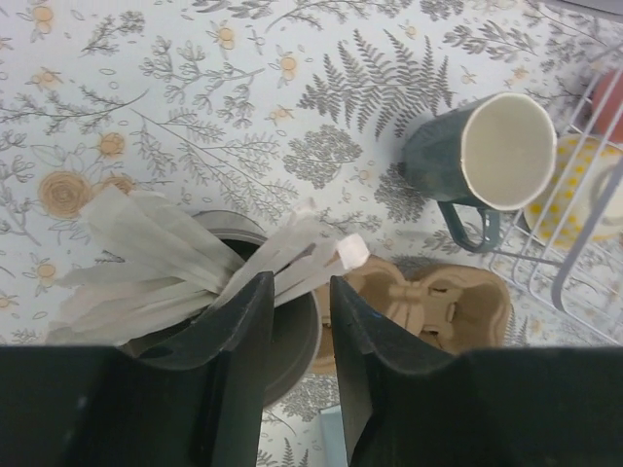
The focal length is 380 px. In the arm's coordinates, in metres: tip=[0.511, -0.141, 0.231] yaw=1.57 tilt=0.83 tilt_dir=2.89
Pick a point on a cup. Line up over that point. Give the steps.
Cup: pixel (485, 156)
Going straight down, the gripper lands at: (283, 269)
Offset right in the picture ~ 0.170 m
Offset up in the picture ~ 0.068 m
Picture right, in the arm's axes = (cos(yaw), sin(yaw)) = (cos(1.57), sin(1.57)) = (0.001, 1.000)
Picture up, in the arm's axes = (-sin(yaw), cos(yaw)) = (-1.000, 0.001)
Move = offset right * picture right + offset up * picture up = 0.170 * (0.001, 1.000) + 0.068 * (-1.000, 0.001) = (-0.068, 0.170) m
Goal = tip + move = (0.511, -0.141) + (-0.068, 0.170) = (0.443, 0.029) m
Length of the move = sqrt((-0.068)**2 + 0.170**2) = 0.183 m
Lined up already (within 0.02 m)? 0.183 >= 0.02, so no
